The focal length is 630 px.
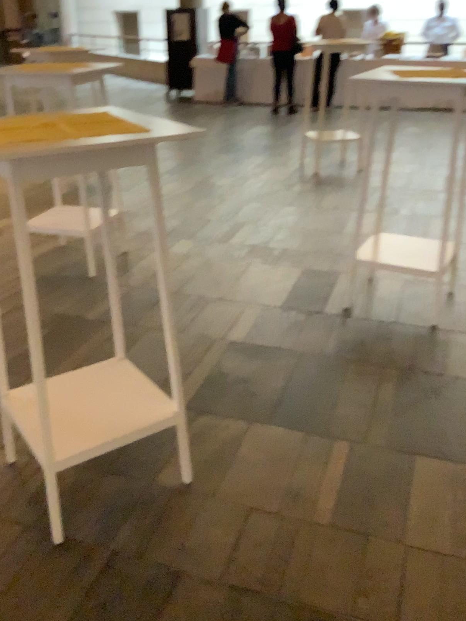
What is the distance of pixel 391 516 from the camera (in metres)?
2.02

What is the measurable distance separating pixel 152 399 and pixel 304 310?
148 centimetres

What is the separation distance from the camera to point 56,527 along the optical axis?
1.90 meters

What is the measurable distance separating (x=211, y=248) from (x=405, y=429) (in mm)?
2174

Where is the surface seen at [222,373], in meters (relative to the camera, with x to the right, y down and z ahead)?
(-0.05, 0.28, 2.81)

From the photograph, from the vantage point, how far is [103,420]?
1999 mm

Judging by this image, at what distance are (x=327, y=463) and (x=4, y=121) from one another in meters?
1.54

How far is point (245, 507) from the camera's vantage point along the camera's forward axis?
2052mm

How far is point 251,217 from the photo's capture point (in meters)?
4.86

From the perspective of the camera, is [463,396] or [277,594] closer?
[277,594]

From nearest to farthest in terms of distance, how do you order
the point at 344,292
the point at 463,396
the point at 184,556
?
the point at 184,556
the point at 463,396
the point at 344,292

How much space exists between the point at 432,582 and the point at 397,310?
1801 mm

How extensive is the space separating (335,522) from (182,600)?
1.80ft

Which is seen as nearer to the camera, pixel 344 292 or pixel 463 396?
pixel 463 396

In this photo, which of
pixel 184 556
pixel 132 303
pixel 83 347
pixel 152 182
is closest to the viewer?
pixel 152 182

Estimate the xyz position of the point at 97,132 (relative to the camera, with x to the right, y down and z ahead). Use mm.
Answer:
(-357, -470, 1645)

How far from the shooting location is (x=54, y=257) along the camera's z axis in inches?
162

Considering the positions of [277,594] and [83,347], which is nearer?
[277,594]

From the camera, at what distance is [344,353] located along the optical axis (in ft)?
9.73

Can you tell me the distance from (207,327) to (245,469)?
112 cm

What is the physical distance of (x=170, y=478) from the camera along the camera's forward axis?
217 cm

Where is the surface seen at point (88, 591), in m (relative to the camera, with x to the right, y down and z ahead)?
(-0.40, 0.79, 1.75)

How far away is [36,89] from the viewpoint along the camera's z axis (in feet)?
11.7
